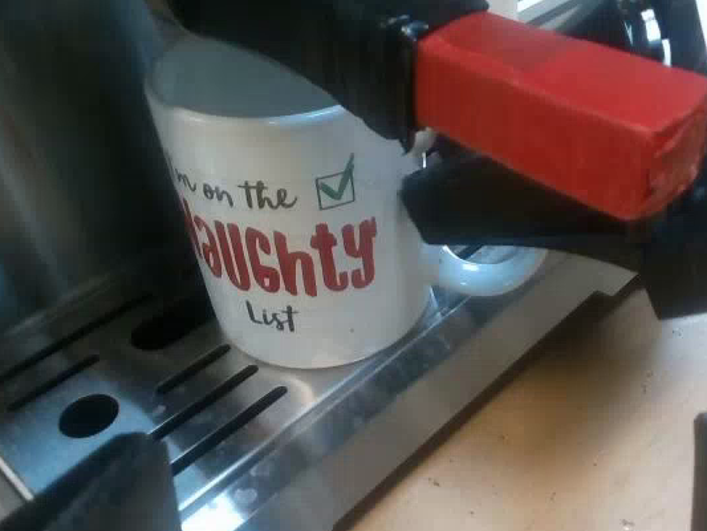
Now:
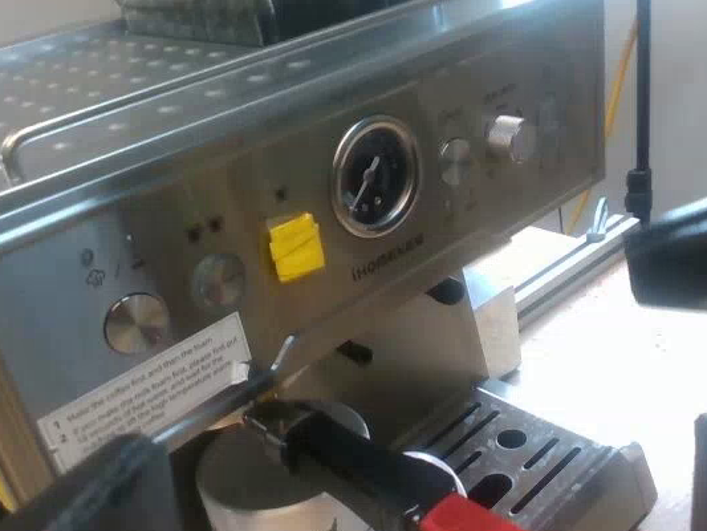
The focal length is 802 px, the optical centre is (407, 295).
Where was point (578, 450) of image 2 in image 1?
hidden
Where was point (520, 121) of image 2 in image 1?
out of view
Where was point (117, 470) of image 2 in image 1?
on the gripper
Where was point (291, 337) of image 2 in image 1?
out of view
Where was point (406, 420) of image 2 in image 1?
hidden
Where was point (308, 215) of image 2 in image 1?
out of view
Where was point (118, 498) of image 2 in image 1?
on the gripper
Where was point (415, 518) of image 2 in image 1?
[408, 31]
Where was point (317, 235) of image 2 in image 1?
out of view
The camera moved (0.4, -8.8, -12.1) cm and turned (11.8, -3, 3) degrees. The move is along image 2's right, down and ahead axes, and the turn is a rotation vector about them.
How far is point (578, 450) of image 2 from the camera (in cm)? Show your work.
In image 1: hidden, so can't triangulate
Depth ≈ 48.7 cm
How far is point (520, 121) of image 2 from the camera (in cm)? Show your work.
In image 1: out of view, so can't triangulate
Depth ≈ 34.1 cm
